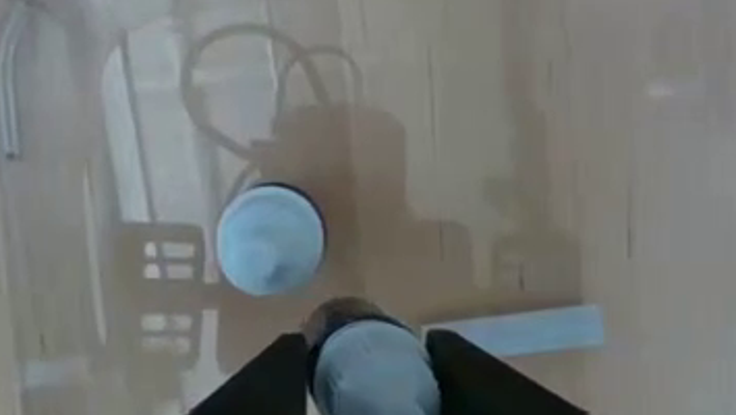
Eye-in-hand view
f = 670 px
I'm wondering how far the point at column 370, row 196 is from the point at column 50, row 148.
[1] 80 mm [2] 140 mm
1
the depth at the point at column 370, row 196?
[1] 167 mm [2] 283 mm
1
depth from camera for the point at column 32, row 291
[1] 161 mm [2] 242 mm
1
Would you say the point at column 57, row 40 sits under 60 mm away from the camera?
[1] Yes [2] No
2
What is the depth value of the point at column 50, row 148?
[1] 161 mm [2] 87 mm
1
What's the camera depth reading for the point at column 19, row 409?
[1] 363 mm [2] 161 mm [3] 242 mm [4] 547 mm
2
